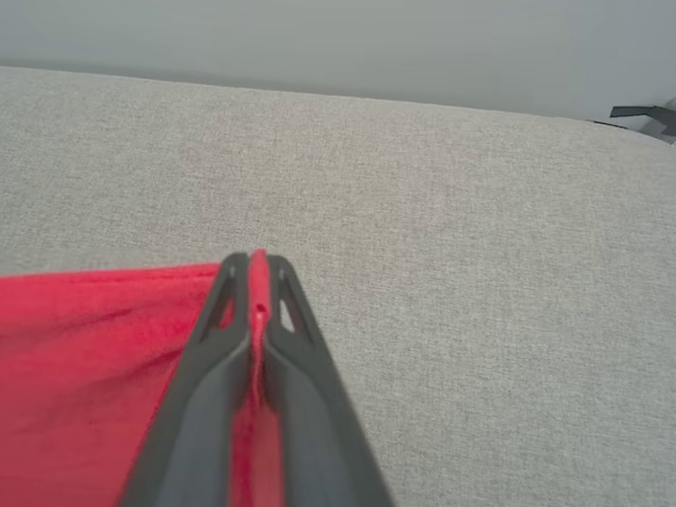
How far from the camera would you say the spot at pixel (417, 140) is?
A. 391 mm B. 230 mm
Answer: A. 391 mm
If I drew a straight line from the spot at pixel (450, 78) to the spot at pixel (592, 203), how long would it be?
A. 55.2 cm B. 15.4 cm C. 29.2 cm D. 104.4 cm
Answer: C. 29.2 cm
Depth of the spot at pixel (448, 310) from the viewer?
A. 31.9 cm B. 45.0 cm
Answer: A. 31.9 cm
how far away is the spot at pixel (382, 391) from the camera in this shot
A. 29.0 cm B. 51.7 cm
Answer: A. 29.0 cm
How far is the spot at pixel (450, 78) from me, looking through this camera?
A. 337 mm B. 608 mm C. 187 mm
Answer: B. 608 mm
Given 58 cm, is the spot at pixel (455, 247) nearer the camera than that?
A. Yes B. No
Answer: A. Yes
